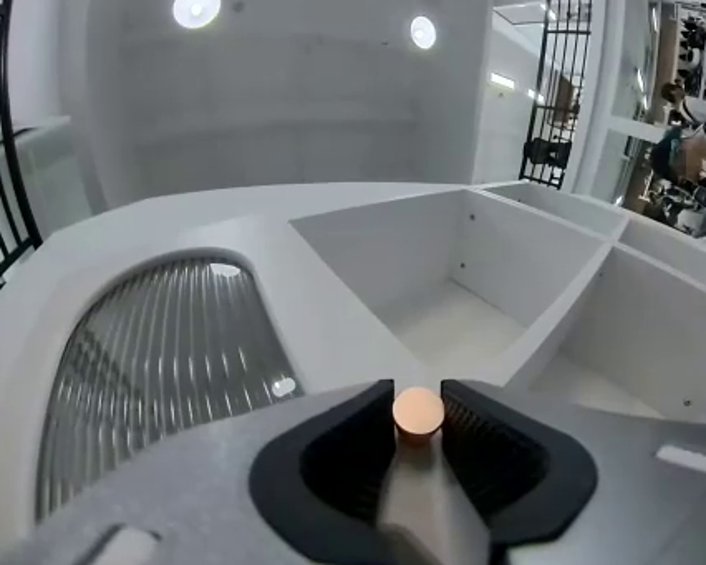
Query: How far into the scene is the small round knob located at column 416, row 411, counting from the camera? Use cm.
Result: It's 9.8 cm away.
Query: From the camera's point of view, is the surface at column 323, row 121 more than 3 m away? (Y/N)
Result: Y
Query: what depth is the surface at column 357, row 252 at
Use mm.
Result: About 433 mm.
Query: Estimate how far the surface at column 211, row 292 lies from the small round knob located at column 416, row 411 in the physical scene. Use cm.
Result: It's about 18.9 cm.
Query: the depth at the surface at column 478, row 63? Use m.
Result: Looks like 3.554 m.
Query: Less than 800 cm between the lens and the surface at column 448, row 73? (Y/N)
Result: Y
